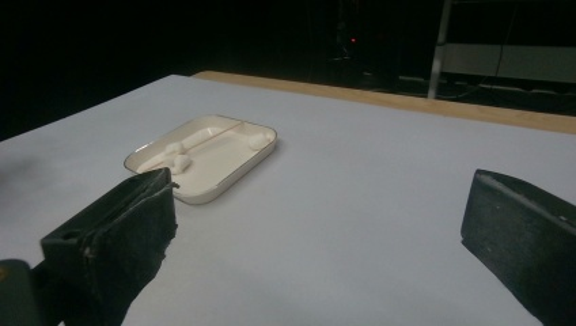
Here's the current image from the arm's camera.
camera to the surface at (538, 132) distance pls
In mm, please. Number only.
343

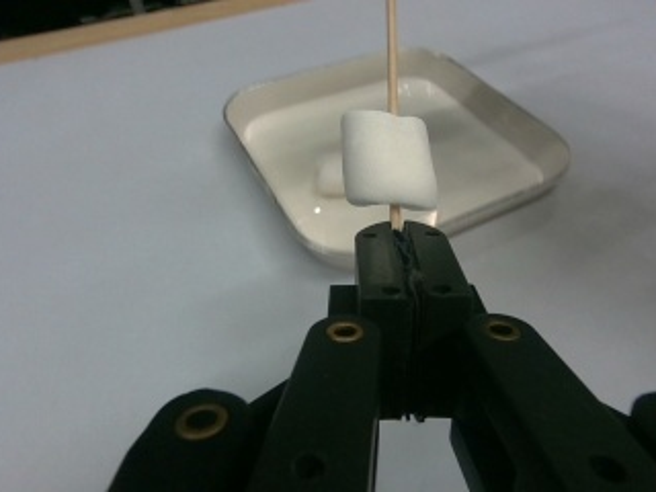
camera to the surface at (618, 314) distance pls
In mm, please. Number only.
177

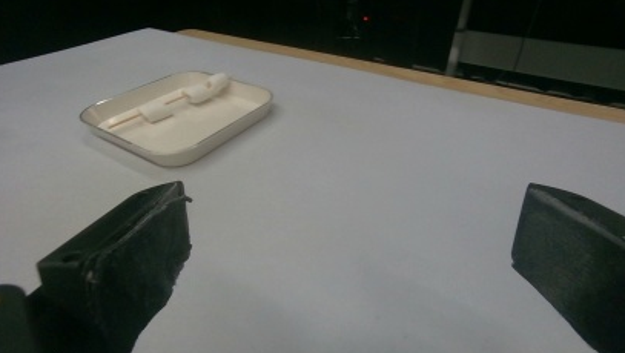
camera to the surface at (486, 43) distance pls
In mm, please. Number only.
1508

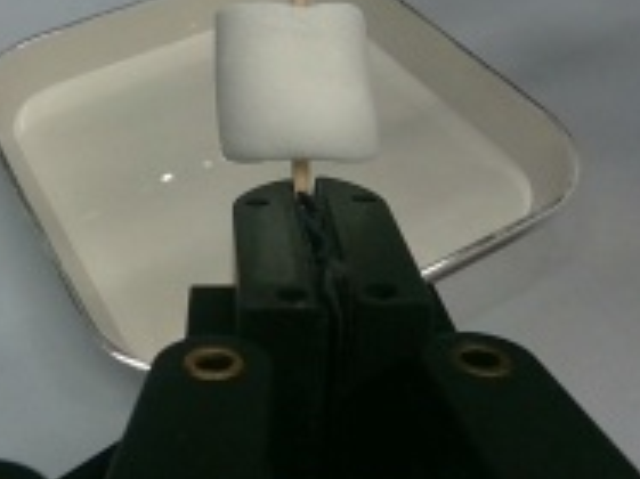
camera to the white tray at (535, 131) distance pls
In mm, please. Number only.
234

